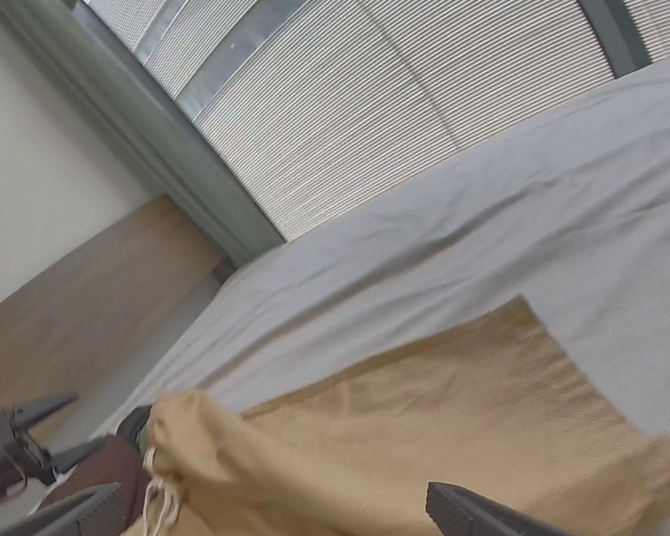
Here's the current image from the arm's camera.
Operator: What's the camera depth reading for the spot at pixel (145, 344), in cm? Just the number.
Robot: 96.8
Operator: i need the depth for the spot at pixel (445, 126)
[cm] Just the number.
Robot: 105.9
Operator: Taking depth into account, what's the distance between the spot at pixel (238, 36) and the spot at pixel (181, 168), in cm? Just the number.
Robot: 54.1
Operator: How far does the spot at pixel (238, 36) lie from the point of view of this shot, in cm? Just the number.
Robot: 106.0
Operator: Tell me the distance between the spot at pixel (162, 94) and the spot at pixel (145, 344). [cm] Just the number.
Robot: 102.4
